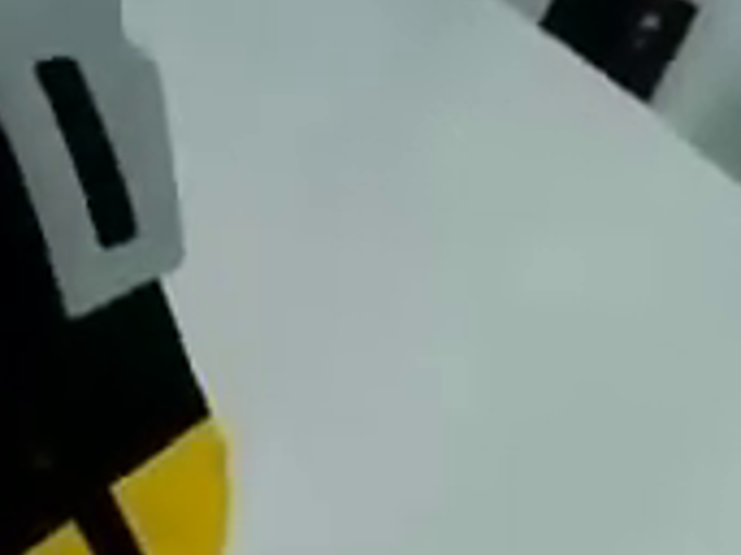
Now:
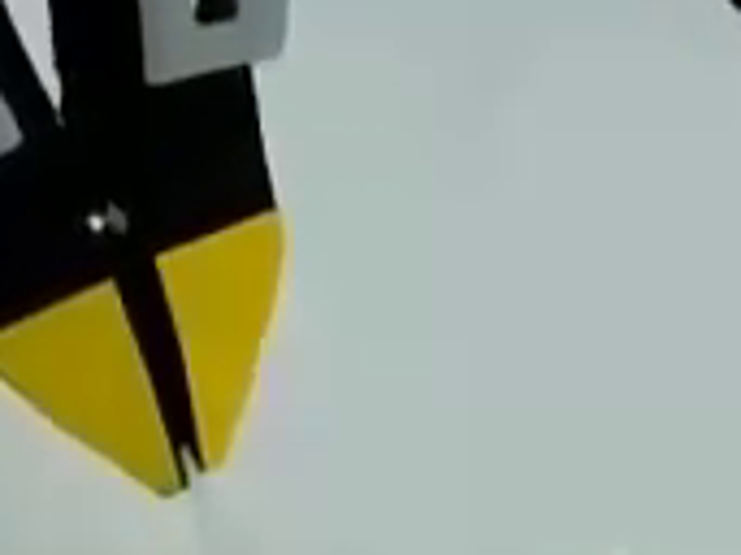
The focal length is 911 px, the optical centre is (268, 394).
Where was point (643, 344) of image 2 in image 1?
[554, 440]
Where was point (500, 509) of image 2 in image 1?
out of view
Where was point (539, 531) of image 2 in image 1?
out of view
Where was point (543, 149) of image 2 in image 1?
[431, 260]
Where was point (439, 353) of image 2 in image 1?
[352, 489]
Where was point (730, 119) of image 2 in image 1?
[613, 190]
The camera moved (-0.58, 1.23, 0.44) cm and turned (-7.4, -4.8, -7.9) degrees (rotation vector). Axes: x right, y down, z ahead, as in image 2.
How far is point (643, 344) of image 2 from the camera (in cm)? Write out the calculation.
In image 1: (554, 440)
Lens distortion: too large to triangulate
Estimated depth ≈ 38.5 cm
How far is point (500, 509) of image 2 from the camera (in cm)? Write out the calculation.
In image 1: out of view, so can't triangulate
Estimated depth ≈ 28.5 cm
